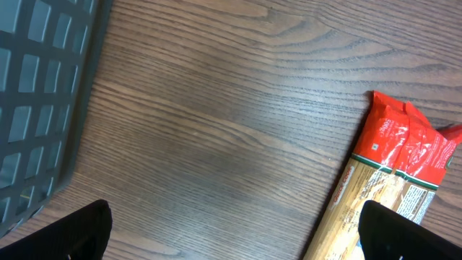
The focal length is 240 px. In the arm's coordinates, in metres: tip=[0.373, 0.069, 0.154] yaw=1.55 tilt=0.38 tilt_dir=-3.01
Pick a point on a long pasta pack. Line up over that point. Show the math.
Long pasta pack: pixel (401, 156)
Where the gripper would land: (240, 150)
Gap right in the picture ≈ 0.152 m
Gap up in the picture ≈ 0.002 m
Picture right, in the arm's axes = (cos(yaw), sin(yaw)) = (cos(1.55), sin(1.55)) = (0.021, 1.000)
Picture up, in the arm's axes = (-sin(yaw), cos(yaw)) = (-1.000, 0.021)
Move = gap right × picture right + gap up × picture up = 0.152 × (0.021, 1.000) + 0.002 × (-1.000, 0.021) = (0.001, 0.152) m
New position = tip + move = (0.373, 0.069) + (0.001, 0.152) = (0.374, 0.221) m
Distance to move = √(0.001² + 0.152²) = 0.152 m
Lined up to begin with (within 0.02 m)? 0.152 ≥ 0.02, so no
